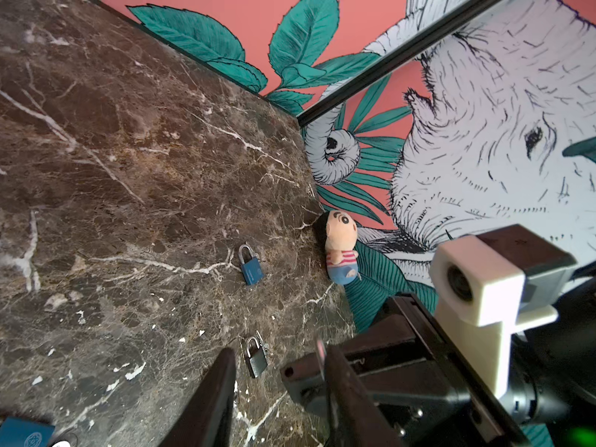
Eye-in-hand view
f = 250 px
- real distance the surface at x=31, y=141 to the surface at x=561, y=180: 858 mm.
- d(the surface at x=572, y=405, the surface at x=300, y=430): 372 mm.
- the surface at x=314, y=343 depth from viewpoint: 533 mm.
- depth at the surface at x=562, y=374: 176 mm.
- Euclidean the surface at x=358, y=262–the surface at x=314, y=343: 307 mm.
